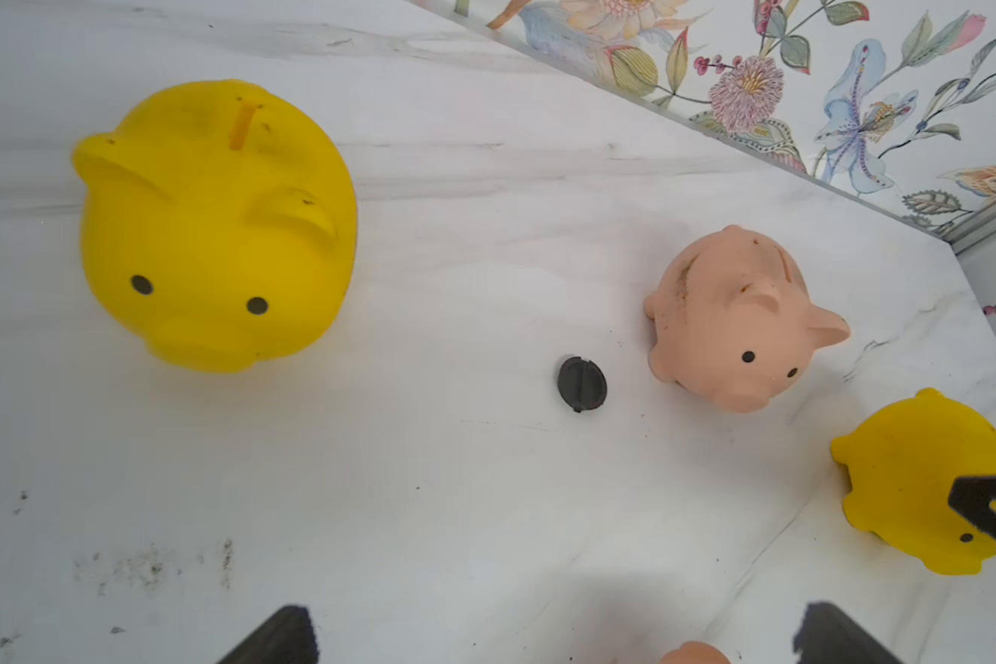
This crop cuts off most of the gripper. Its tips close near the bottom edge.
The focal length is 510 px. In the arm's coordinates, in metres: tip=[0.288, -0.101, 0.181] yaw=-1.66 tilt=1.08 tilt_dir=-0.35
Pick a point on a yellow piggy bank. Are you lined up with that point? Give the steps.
Yellow piggy bank: pixel (216, 238)
Spot straight below the gripper: (394, 660)
Gap right in the picture ≈ -0.098 m
Gap up in the picture ≈ 0.119 m
Picture right, in the arm's axes = (cos(yaw), sin(yaw)) = (cos(-1.66), sin(-1.66)) = (-0.089, -0.996)
Picture up, in the arm's axes = (-sin(yaw), cos(yaw)) = (0.996, -0.089)
Move = gap right * picture right + gap up * picture up = -0.098 * (-0.089, -0.996) + 0.119 * (0.996, -0.089) = (0.127, 0.087) m
Goal = tip + move = (0.288, -0.101) + (0.127, 0.087) = (0.415, -0.014) m
Length of the move = sqrt(0.127^2 + 0.087^2) = 0.154 m
Lined up (within 0.02 m)? 0.154 >= 0.02, so no
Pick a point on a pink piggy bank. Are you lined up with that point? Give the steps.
Pink piggy bank: pixel (729, 307)
Spot straight below the gripper: (394, 660)
Gap right in the picture ≈ 0.152 m
Gap up in the picture ≈ 0.169 m
Picture right, in the arm's axes = (cos(yaw), sin(yaw)) = (cos(-1.66), sin(-1.66)) = (-0.089, -0.996)
Picture up, in the arm's axes = (-sin(yaw), cos(yaw)) = (0.996, -0.089)
Move = gap right * picture right + gap up * picture up = 0.152 * (-0.089, -0.996) + 0.169 * (0.996, -0.089) = (0.155, -0.166) m
Goal = tip + move = (0.288, -0.101) + (0.155, -0.166) = (0.443, -0.267) m
Length of the move = sqrt(0.155^2 + (-0.166)^2) = 0.227 m
Lined up (within 0.02 m)? 0.227 >= 0.02, so no
